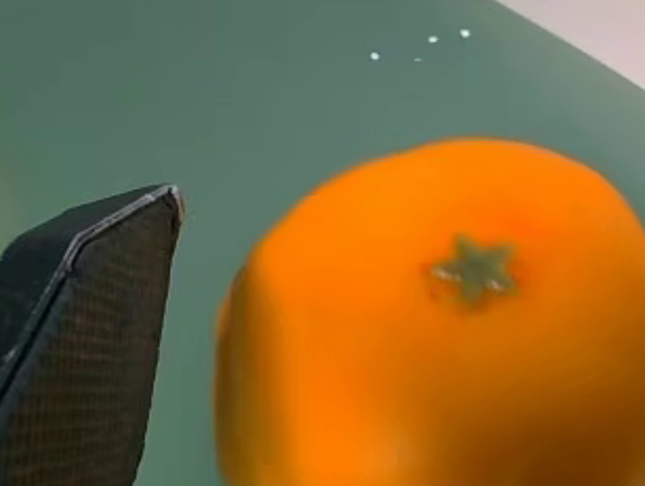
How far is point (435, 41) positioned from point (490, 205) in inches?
4.74

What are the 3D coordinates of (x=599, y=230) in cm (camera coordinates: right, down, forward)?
(3.8, -0.2, 11.0)

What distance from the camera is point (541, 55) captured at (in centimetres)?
21.4

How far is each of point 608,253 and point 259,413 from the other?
0.05m

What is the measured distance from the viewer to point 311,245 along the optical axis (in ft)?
0.36

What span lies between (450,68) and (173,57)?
0.239 ft

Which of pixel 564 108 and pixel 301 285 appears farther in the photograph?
pixel 564 108

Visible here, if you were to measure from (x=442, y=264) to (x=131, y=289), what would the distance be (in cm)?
3.9

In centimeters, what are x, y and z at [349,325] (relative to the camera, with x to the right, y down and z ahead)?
(0.3, 1.0, 10.2)

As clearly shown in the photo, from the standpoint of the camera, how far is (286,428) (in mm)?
102

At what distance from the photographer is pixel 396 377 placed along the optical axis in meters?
0.10

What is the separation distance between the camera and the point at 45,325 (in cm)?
6.9

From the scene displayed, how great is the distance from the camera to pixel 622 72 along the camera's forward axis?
209 millimetres

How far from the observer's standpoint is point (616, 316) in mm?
103

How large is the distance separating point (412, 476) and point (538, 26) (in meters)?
0.16

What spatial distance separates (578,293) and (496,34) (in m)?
0.13

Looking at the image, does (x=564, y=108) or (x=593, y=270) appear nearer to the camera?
(x=593, y=270)

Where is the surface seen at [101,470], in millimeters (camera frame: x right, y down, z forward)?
(-20, 20, 78)

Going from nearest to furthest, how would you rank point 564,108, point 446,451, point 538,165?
point 446,451
point 538,165
point 564,108

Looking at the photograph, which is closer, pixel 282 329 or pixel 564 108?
pixel 282 329

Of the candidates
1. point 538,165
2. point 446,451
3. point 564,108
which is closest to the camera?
point 446,451

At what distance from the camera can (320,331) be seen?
103 millimetres

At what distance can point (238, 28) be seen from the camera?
22.4 centimetres
